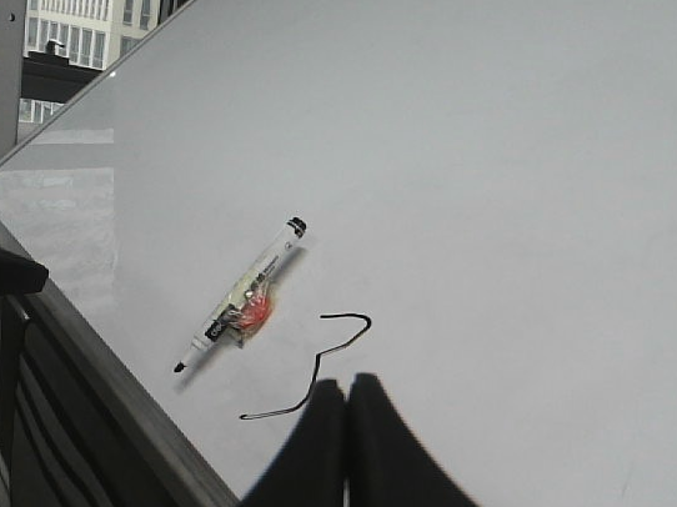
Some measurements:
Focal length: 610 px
Of pixel (x=662, y=244) and pixel (x=176, y=331), which is a longer way from the camera? Format: JSON
Answer:
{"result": "pixel (x=176, y=331)"}
distance camera pixel (x=276, y=311)
(in cm) Format: JSON
Answer:
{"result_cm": 44.0}
I want the one farther from the camera, pixel (x=504, y=440) or pixel (x=130, y=332). Format: JSON
Answer:
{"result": "pixel (x=130, y=332)"}
Which is further into the scene, pixel (x=45, y=432) or pixel (x=601, y=227)? Format: JSON
Answer:
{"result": "pixel (x=45, y=432)"}
If I drew a straight line from pixel (x=130, y=332) to pixel (x=176, y=331), how long would it be in cm? Format: JSON
Answer:
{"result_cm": 5.2}
Could you tell me how far apart pixel (x=662, y=244) and pixel (x=45, y=432) really are in cm? Format: JSON
Answer:
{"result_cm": 65.4}
